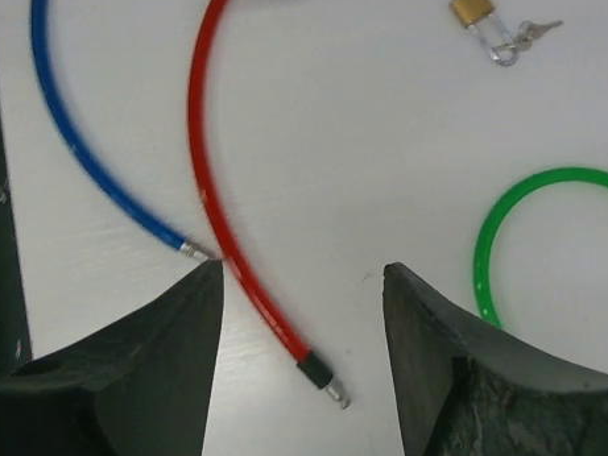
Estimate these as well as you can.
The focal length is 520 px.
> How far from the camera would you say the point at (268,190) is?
Approximately 41.6 centimeters.
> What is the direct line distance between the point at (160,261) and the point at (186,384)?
About 31.5 centimeters apart.
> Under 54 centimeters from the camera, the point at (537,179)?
Yes
